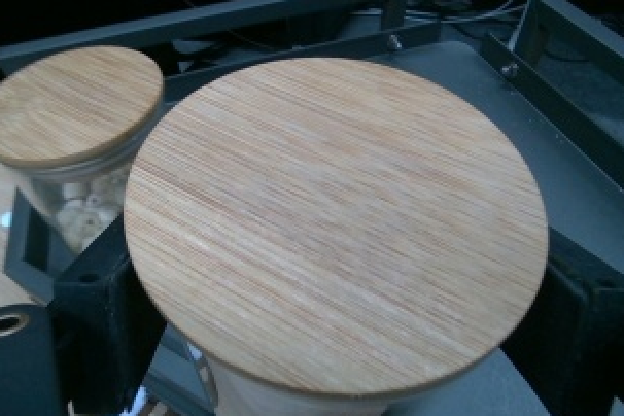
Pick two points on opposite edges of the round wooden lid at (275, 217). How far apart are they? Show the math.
Physical span ~ 6.3 cm
Endpoints: (128, 193), (545, 262)
Span in pixels = sqrt((545 - 128)**2 + (262 - 193)**2) = 423 px
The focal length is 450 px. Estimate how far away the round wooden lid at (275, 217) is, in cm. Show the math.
Depth = focal length * physical span / span in pixels = 450 * 6.3 / 423 = 6.7 cm
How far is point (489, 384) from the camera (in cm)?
17.0
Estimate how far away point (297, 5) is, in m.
0.271
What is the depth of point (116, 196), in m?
0.165
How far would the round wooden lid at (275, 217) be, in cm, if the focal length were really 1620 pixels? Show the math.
Depth = focal length * physical span / span in pixels = 1620 * 6.3 / 423 = 24.1 cm
